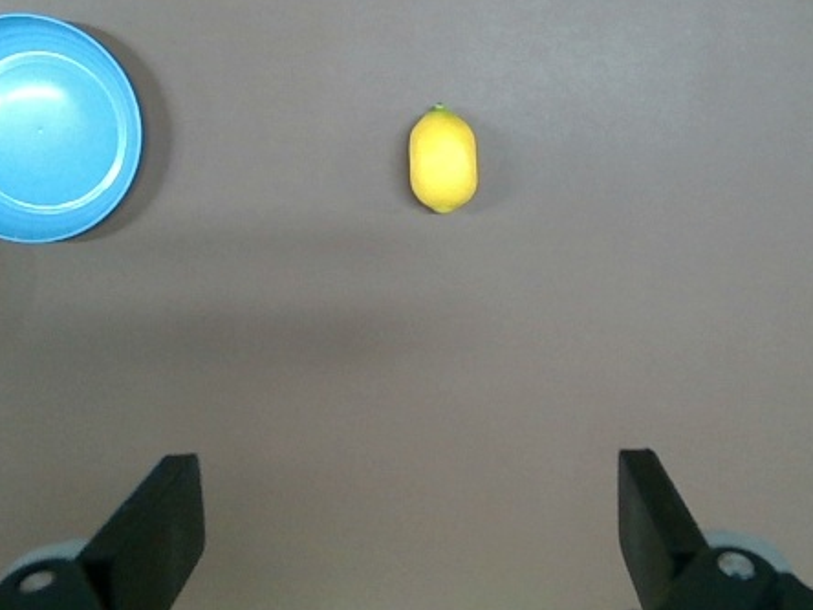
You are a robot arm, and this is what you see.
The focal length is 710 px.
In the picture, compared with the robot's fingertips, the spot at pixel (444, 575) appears lower.
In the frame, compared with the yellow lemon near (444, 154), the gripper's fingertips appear lower.
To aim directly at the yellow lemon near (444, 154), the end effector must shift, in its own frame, up.
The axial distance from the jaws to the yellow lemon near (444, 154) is 42.8 centimeters.
